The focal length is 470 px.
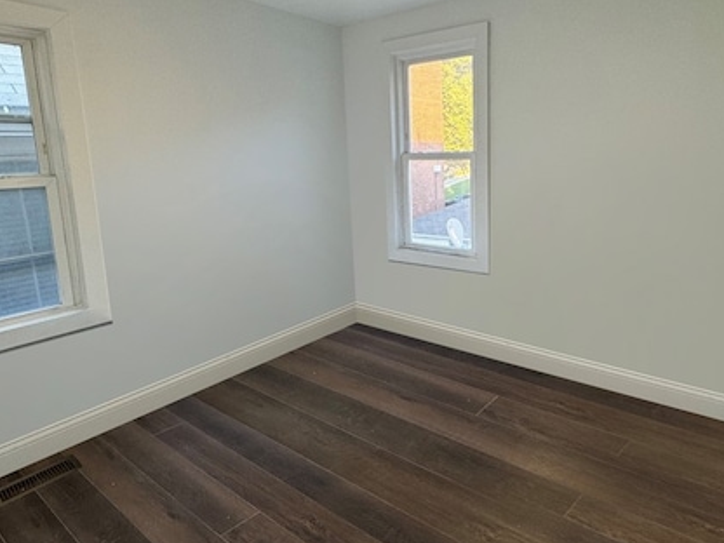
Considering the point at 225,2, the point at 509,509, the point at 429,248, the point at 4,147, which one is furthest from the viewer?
the point at 429,248

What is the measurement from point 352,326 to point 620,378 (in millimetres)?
2069

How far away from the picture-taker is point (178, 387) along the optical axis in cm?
302

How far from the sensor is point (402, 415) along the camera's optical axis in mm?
2659

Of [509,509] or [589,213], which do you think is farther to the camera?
[589,213]

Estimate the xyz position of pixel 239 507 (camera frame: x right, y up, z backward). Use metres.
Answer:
(-0.48, -0.95, -2.14)

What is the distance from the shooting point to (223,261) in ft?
10.2

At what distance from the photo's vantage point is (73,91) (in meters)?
2.36

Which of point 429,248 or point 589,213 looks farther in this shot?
point 429,248

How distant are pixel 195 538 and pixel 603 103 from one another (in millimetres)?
2701

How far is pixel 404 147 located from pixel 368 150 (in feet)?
0.96

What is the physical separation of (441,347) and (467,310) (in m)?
0.37

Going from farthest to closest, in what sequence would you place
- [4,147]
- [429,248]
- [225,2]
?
1. [429,248]
2. [225,2]
3. [4,147]

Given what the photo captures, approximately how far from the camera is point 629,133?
2227mm

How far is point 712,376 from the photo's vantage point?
7.38 feet

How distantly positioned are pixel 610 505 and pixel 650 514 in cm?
15

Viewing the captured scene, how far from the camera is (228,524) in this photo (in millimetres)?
2048

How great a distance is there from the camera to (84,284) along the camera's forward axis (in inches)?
103

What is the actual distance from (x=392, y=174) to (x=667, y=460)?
241cm

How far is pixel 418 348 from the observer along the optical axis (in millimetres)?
3457

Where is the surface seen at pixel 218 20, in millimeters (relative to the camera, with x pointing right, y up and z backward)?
(-826, 1494, -2761)

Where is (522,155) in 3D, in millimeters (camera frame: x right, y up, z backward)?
(990, 708, -2675)
